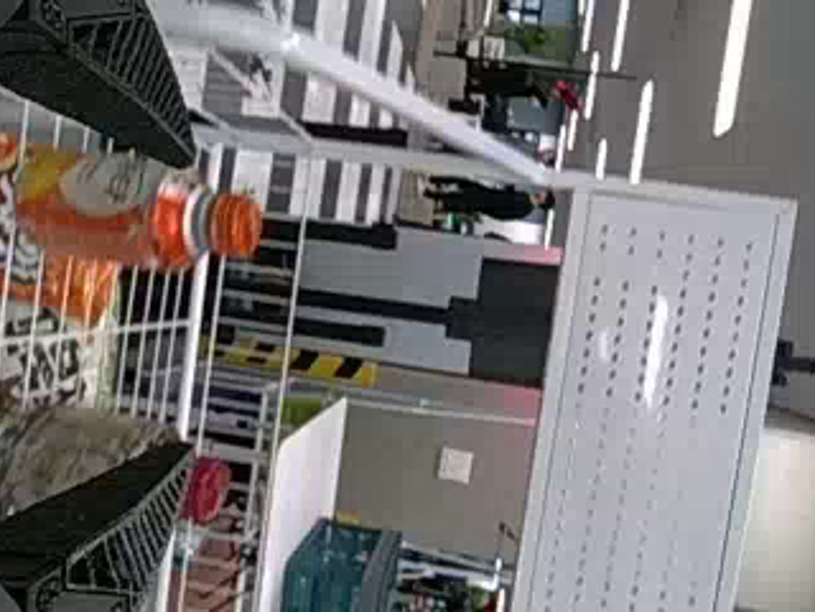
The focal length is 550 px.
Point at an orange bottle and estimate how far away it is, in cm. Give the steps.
Pixel: (128, 210)
Opposite edges: (20, 194), (259, 227)
Apparent span = √((259 - 20)² + (227 - 194)²) = 241 px
Real span ≈ 13.3 cm
Distance from the camera = focal length · real span / apparent span = 550 · 13.3 / 241 = 30.4 cm
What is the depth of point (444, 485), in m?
2.183
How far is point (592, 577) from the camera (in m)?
0.499
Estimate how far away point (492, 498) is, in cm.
214.5
